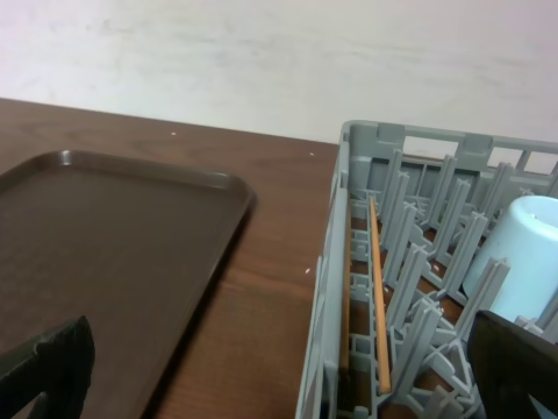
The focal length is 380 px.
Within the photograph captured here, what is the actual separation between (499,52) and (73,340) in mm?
593

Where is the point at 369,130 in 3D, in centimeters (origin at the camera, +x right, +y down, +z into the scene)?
(10.3, -8.9, 42.9)

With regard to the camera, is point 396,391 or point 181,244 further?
point 181,244

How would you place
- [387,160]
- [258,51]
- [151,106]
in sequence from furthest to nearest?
[151,106], [258,51], [387,160]

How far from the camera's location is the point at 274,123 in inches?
24.22

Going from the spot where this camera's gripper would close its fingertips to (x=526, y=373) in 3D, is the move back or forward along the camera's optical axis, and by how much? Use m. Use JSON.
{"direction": "back", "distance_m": 0.021}

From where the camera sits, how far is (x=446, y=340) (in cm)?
28.5

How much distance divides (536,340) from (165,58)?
62.8cm

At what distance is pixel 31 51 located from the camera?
0.641 meters

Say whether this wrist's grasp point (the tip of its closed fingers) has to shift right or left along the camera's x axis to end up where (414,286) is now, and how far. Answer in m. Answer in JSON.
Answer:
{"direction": "right", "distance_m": 0.097}

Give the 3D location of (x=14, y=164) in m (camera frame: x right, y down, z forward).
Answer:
(-0.353, -0.060, 0.498)

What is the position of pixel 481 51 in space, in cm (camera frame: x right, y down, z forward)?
(27.5, -21.4, 50.7)

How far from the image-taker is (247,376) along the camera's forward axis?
268 millimetres

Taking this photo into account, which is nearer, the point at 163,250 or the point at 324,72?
the point at 163,250

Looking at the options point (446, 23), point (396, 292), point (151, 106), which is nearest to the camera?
point (396, 292)

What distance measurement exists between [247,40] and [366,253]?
0.371 m

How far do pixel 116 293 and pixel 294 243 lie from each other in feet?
0.579

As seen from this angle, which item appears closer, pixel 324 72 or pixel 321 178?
pixel 321 178

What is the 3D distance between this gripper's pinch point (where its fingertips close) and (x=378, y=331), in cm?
21.1

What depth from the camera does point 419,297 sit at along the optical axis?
31.5 cm

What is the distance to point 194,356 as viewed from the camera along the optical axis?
0.278 metres

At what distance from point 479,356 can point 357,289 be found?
9.44 inches

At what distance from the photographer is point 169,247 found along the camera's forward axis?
1.240ft

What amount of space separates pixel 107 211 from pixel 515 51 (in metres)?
0.558

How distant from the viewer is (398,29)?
512mm

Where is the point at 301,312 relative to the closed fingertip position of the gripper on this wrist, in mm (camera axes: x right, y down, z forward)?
(20, 53, 225)

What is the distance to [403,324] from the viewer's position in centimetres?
29.4
